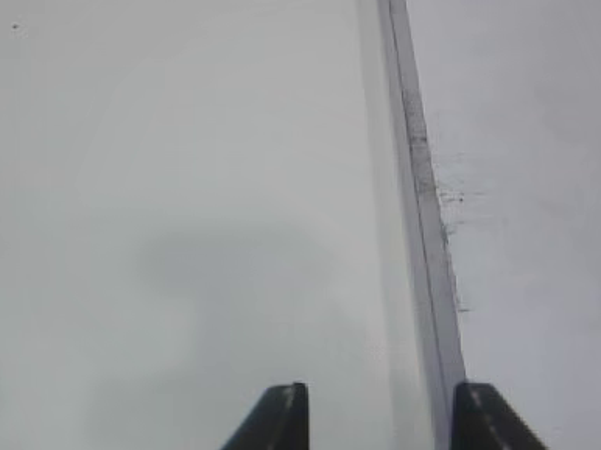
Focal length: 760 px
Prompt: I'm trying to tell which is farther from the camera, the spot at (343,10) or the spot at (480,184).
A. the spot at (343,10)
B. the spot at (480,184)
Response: A

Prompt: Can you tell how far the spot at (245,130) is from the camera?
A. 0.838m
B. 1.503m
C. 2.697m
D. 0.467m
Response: D

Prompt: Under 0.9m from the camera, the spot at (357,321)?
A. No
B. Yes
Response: B

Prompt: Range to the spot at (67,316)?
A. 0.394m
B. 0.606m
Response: A

